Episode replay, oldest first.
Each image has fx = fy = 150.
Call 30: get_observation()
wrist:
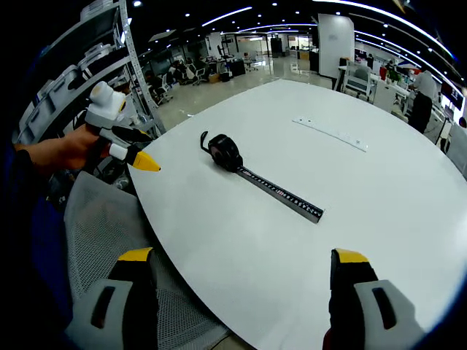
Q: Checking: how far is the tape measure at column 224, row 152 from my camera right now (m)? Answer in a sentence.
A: I'd estimate 0.364 m.
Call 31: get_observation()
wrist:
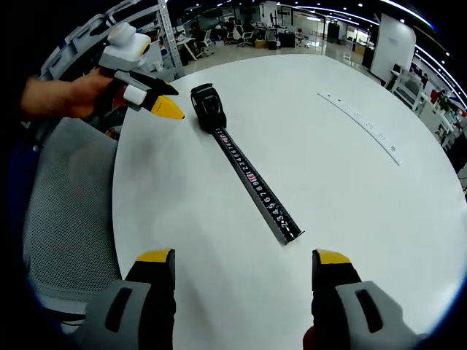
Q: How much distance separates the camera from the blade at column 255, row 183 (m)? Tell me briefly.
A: Around 0.213 m.
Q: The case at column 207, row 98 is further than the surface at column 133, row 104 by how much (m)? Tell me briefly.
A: Around 0.089 m deeper.
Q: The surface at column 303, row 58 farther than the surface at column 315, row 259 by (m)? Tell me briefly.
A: Around 0.491 m, I think.
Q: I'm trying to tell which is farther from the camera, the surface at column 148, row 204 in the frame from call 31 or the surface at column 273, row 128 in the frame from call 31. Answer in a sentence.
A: It's the surface at column 273, row 128 in the frame from call 31.
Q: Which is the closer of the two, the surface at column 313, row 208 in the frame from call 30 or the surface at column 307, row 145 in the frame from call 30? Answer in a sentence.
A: That's the surface at column 313, row 208 in the frame from call 30.
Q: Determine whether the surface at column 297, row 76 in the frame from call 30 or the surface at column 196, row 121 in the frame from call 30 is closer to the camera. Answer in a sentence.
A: Pretty sure it's the surface at column 196, row 121 in the frame from call 30.
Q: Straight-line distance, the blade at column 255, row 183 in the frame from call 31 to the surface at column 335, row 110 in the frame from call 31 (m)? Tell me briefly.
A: Around 0.303 m, point to point.
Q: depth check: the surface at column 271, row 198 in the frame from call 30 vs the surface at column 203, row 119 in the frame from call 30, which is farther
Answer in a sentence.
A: My answer is the surface at column 203, row 119 in the frame from call 30.
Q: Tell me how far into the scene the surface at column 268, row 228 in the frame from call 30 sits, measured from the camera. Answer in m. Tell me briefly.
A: Around 0.283 m.
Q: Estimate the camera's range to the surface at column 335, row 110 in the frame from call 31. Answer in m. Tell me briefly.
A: 0.311 m, roughly.
